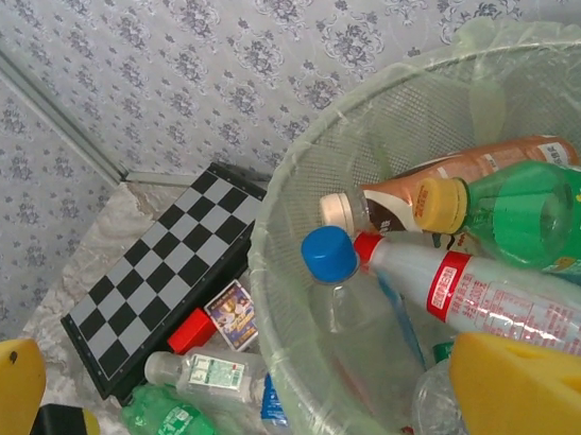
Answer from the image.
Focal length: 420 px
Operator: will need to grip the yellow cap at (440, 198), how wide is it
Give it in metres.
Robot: ~0.028 metres
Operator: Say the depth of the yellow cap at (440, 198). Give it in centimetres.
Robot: ~21.8 centimetres
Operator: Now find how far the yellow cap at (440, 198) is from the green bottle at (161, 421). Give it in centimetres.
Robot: ~39.0 centimetres
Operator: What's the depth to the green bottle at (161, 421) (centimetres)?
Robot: ~45.3 centimetres
